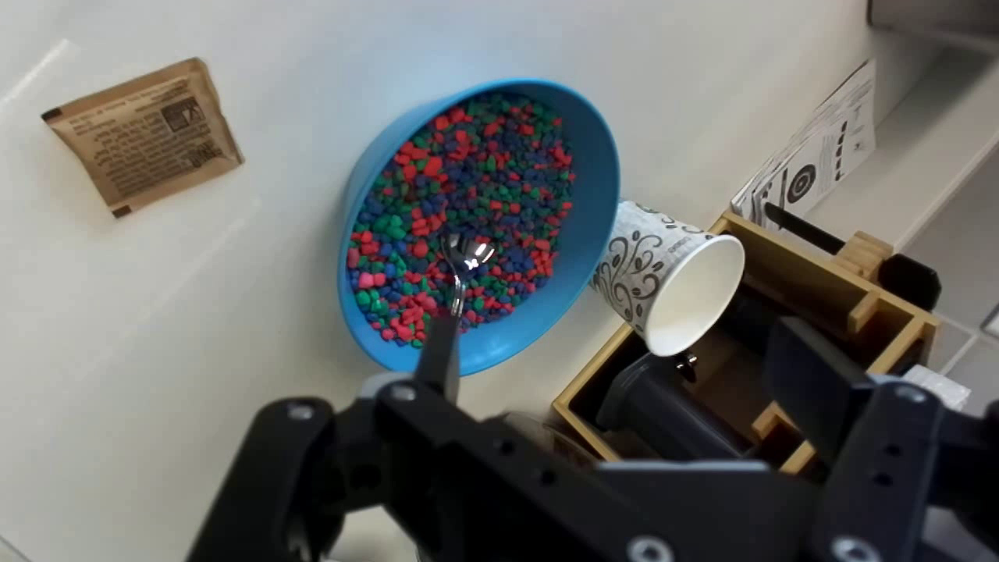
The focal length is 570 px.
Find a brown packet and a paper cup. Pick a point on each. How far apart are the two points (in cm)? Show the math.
Brown packet: at (151, 136), depth ≈ 24.1 cm
Paper cup: at (635, 261), depth ≈ 35.9 cm
Gap across the image ≈ 23.5 cm
Depth gap = 35.9 − 24.1 = 11.8 cm
Straight-line distance = √(gap across the image² + depth gap²) = √(23.5² + 11.8²) = 26.3 cm
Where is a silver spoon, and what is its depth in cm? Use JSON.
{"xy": [469, 250], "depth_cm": 33.4}
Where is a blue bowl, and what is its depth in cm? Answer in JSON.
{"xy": [581, 149], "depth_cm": 33.1}
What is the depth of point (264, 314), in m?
0.32
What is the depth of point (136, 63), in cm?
22.7
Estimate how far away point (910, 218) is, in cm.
60.3
